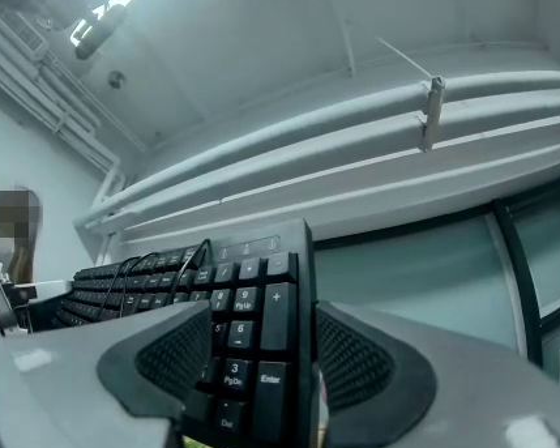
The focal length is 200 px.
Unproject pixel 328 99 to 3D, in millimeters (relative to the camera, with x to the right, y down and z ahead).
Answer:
(206, -498, 705)

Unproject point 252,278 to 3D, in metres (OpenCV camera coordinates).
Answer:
(-0.015, 0.031, 0.109)

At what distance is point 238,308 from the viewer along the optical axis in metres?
0.10

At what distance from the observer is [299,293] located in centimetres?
10.7

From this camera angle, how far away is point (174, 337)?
0.07m

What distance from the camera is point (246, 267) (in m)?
0.11

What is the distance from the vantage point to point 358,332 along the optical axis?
70mm

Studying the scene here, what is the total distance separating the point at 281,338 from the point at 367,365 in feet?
0.14

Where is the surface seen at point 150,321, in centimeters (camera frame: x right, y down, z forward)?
(-4.9, 3.9, 6.5)

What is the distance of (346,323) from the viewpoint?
0.254 feet

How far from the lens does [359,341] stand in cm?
6.9

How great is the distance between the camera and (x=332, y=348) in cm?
8.5

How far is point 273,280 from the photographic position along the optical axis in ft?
0.36
